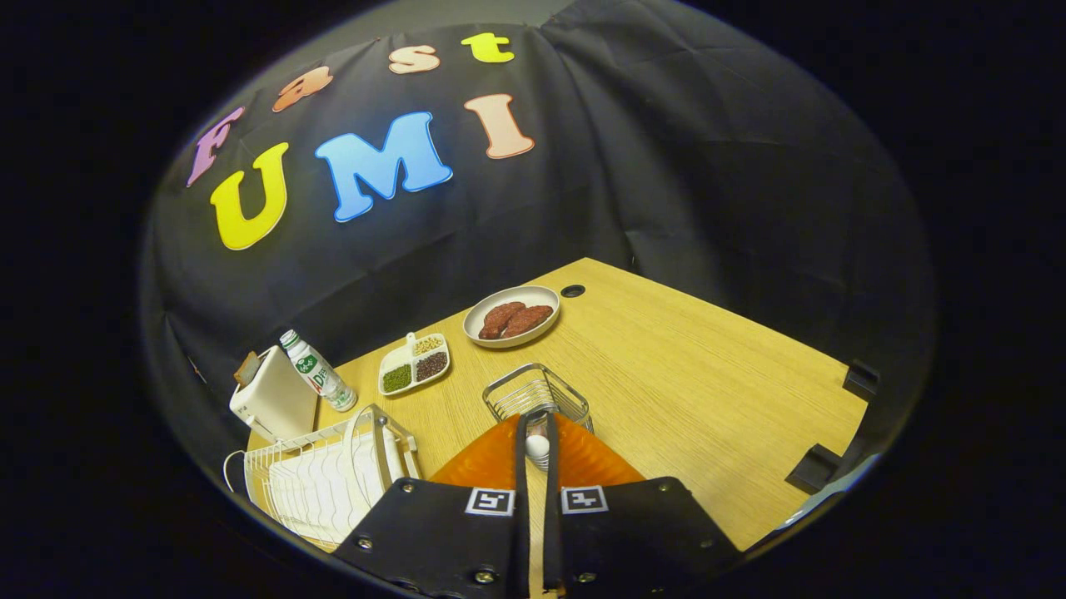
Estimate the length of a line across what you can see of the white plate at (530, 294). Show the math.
Physical size ≈ 18.9 cm
Opposite edges: (466, 332), (560, 301)
Apparent size = √((560 − 466)² + (332 − 301)²) = 99 px
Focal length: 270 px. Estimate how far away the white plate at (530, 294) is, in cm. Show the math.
Distance from the camera = focal length × physical size / apparent size = 270 × 18.9 / 99 = 51.5 cm
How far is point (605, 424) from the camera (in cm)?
26.6
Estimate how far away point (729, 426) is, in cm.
20.8
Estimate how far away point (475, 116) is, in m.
0.61
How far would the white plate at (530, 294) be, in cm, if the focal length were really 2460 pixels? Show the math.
Distance from the camera = focal length × physical size / apparent size = 2460 × 18.9 / 99 = 469.6 cm
